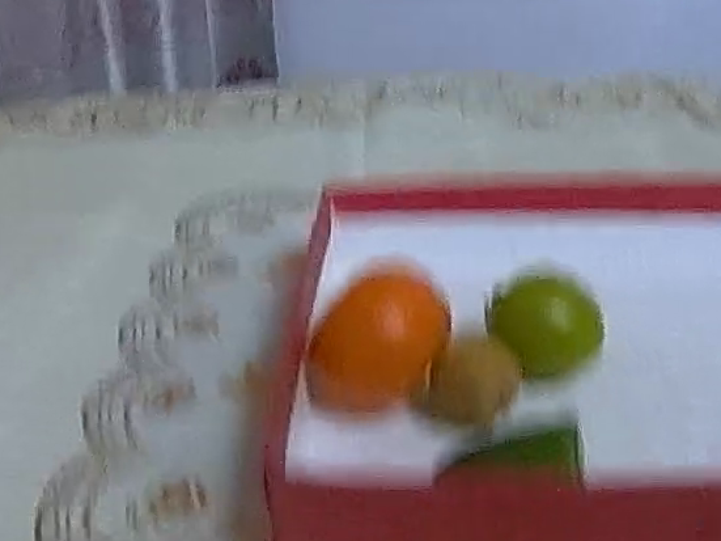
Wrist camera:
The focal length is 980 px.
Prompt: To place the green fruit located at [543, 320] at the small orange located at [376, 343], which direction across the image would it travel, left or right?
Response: left

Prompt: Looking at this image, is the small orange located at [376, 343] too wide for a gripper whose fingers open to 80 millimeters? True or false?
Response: false

